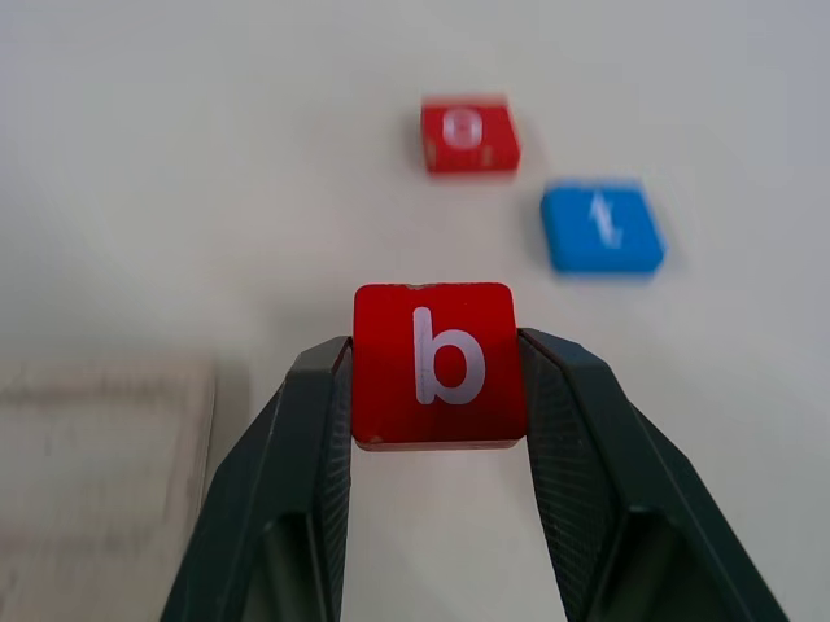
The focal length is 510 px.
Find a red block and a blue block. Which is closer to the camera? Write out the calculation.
Red block: pixel (436, 368), depth ≈ 9.8 cm
Blue block: pixel (601, 230), depth ≈ 16.0 cm
Compare the depths: 9.8 < 16.0
Closer: red block
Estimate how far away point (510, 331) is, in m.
0.101
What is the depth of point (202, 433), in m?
0.126
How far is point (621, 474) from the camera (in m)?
0.061
